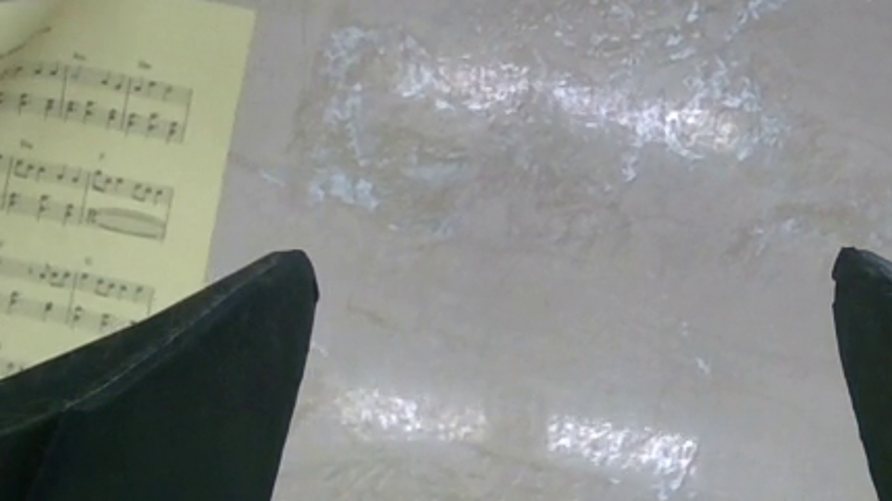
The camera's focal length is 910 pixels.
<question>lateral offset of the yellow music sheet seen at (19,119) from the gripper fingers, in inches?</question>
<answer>Should be 8.9 inches to the left.</answer>
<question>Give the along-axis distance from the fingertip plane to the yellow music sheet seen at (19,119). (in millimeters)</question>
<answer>Still 181 millimeters.</answer>
